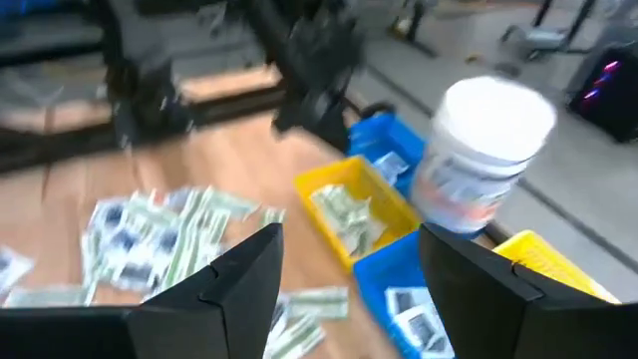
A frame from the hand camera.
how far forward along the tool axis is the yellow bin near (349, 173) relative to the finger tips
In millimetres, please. 367 mm
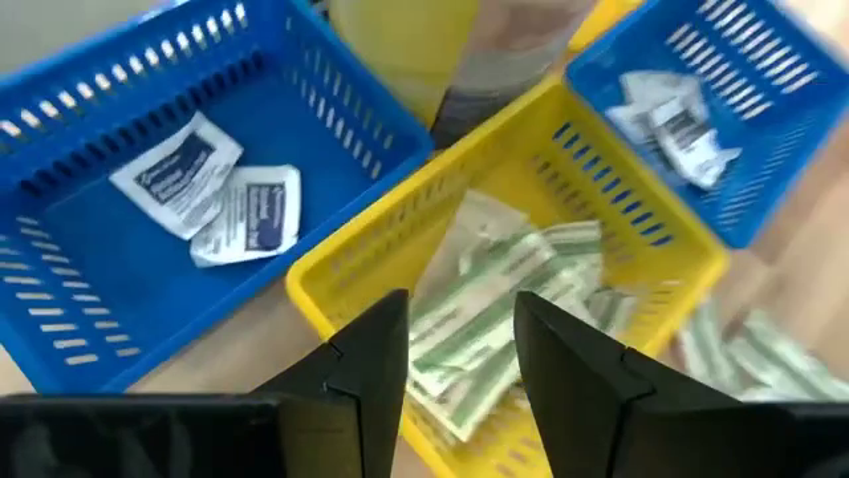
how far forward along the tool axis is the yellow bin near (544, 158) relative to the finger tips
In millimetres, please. 129 mm
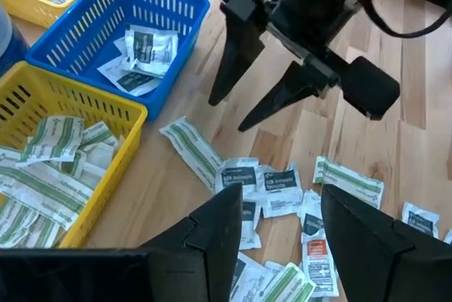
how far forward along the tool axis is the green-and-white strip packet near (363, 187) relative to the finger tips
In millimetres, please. 184 mm
